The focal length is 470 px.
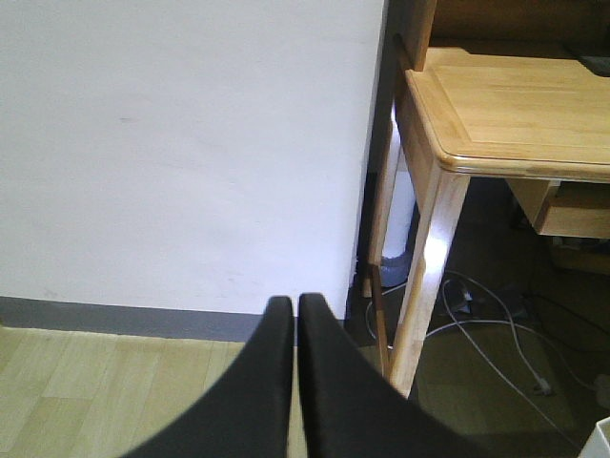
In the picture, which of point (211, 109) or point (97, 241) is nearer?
point (211, 109)

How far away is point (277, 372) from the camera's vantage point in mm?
82

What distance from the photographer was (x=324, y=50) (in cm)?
78.9

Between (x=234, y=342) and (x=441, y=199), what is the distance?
785 millimetres

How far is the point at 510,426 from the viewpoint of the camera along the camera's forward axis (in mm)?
1085

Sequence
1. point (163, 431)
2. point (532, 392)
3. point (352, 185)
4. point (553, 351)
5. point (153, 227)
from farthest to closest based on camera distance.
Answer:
point (553, 351) > point (532, 392) > point (153, 227) > point (352, 185) > point (163, 431)

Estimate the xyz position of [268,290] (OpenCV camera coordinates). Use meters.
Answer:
(-0.064, 0.194, 1.130)

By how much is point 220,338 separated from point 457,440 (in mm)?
1221

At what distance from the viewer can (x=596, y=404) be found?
1131 millimetres

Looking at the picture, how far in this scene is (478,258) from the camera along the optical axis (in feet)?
5.079

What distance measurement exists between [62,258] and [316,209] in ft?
1.985

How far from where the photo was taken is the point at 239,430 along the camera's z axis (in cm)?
6.4

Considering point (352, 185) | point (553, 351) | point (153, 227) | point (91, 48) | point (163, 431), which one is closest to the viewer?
point (163, 431)

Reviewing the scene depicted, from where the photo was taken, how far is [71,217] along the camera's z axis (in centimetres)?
102.4

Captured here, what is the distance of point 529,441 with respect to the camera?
1055 mm

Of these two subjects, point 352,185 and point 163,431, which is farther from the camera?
point 352,185

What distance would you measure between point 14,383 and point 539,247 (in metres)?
1.576

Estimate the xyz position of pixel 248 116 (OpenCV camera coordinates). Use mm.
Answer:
(-86, -169, 866)

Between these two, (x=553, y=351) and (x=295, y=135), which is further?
(x=553, y=351)

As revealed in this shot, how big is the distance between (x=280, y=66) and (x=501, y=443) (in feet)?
3.044

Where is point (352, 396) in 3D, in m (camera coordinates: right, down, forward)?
(0.009, 0.029, 0.074)

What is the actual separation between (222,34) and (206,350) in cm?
77.6

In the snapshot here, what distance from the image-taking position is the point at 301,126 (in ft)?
2.862
